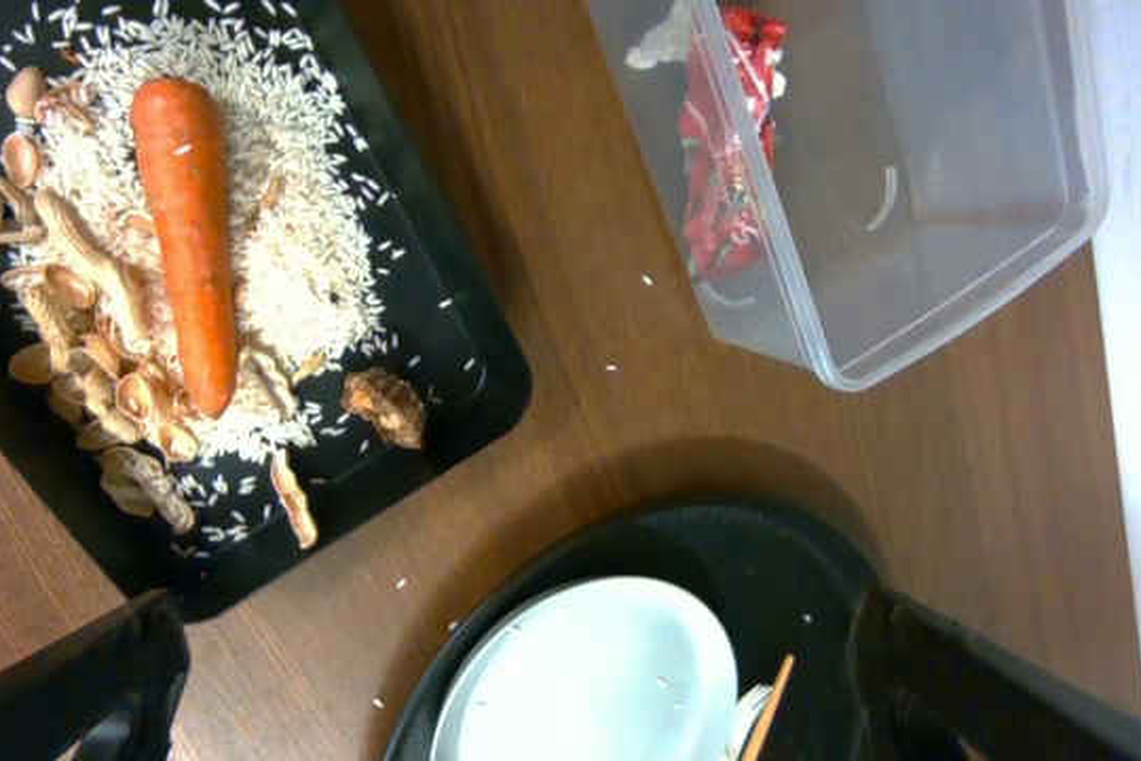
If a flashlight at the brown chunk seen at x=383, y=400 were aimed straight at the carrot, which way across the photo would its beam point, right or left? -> left
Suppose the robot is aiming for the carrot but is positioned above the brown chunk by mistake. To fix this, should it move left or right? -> left
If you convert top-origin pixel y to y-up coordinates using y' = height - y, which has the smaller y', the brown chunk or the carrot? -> the brown chunk
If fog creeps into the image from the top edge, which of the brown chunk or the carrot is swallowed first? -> the carrot
